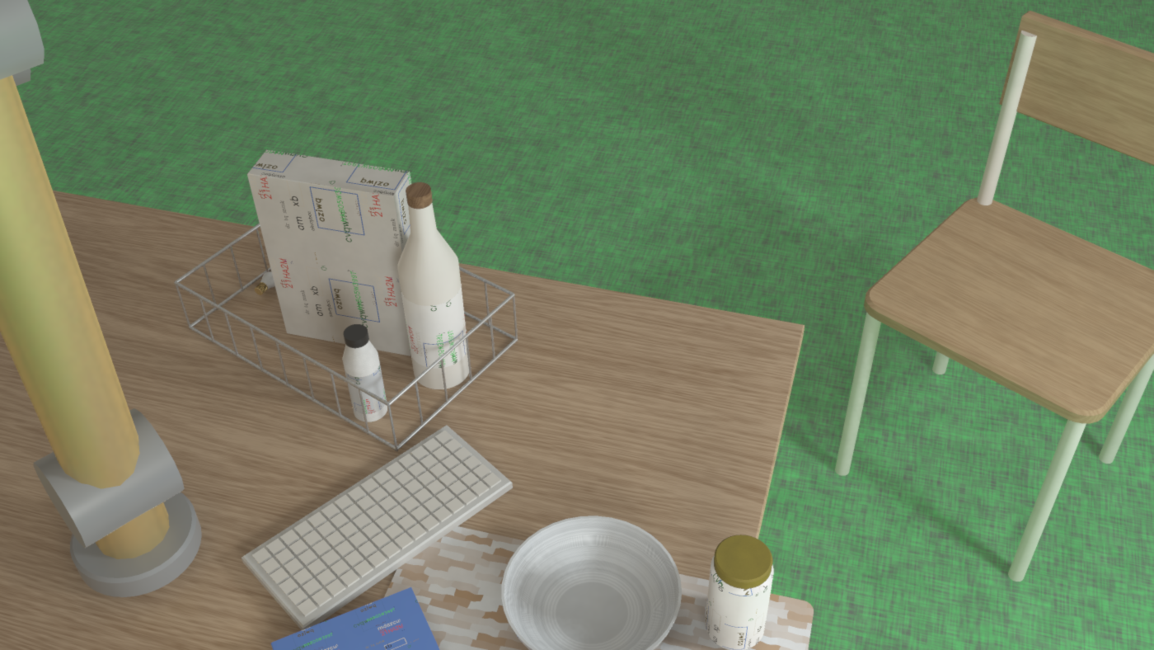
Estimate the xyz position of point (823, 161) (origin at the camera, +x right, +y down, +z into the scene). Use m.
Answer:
(0.657, -0.436, 3.193)

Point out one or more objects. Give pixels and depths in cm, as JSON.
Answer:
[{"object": "bowl", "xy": [591, 587], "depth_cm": 135.9}, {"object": "bulb", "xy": [265, 283], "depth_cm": 173.5}]

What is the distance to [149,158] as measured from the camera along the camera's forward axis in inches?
128.00

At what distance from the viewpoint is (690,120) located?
3.346 meters

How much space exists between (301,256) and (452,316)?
0.730 feet

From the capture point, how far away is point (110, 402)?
1.206 meters

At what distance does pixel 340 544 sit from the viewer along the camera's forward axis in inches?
54.93

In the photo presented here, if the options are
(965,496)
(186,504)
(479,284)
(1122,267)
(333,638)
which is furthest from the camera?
(965,496)

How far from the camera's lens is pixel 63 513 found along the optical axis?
1.311 m

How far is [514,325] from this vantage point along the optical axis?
1643mm

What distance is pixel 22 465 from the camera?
1513 mm

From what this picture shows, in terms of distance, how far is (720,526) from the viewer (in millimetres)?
1426

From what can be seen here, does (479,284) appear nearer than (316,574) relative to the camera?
No

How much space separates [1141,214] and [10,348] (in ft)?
8.945

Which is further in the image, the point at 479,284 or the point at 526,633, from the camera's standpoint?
the point at 479,284

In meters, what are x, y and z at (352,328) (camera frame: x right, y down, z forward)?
(-0.278, 0.005, 1.484)

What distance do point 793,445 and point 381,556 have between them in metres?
1.276

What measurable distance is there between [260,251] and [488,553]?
67.5 cm
